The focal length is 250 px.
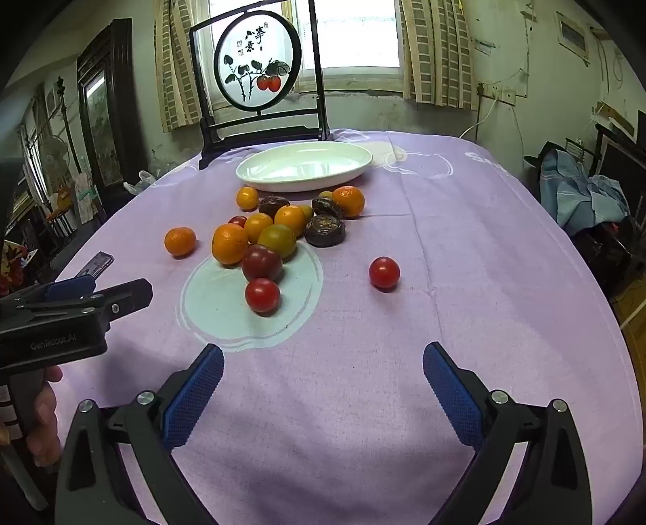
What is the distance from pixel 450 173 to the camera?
0.400 metres

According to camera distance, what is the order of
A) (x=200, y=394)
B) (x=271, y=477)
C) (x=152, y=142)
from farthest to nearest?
(x=152, y=142) → (x=271, y=477) → (x=200, y=394)

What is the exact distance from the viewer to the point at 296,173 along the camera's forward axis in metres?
0.443

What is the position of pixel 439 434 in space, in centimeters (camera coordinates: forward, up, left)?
(12.4, -10.3, -7.4)

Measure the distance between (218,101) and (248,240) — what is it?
4.246ft

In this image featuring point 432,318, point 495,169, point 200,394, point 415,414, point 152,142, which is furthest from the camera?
point 152,142

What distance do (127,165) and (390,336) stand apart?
1796mm

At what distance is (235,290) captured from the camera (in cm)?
23.7

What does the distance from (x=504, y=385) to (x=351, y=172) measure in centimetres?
34.1

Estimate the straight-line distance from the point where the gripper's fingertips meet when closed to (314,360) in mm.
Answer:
56

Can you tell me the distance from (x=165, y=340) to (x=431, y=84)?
1105 millimetres

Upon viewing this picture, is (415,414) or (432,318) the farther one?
(432,318)

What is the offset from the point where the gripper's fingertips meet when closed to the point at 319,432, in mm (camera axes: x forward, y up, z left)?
(7, -65, 4)

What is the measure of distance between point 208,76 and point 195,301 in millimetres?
1405

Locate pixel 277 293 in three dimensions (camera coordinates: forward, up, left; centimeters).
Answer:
(20.9, -1.6, 4.0)

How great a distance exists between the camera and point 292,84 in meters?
0.447

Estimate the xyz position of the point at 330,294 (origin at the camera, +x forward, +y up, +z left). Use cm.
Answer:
(22.4, -1.7, -0.5)

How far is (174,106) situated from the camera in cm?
86.0

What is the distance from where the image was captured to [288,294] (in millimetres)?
229

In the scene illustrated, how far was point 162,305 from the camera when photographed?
0.755 ft

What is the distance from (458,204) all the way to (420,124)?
3.115ft

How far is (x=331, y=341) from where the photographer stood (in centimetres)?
18.9

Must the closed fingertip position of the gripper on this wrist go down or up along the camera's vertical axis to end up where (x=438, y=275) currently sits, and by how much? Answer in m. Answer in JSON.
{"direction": "up", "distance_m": 0.036}

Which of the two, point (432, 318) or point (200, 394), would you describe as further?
point (432, 318)

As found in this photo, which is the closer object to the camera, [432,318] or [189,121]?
[432,318]

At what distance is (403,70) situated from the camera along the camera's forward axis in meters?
0.745

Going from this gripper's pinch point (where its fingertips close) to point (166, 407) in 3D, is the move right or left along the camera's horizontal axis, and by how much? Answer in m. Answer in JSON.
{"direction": "left", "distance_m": 0.052}
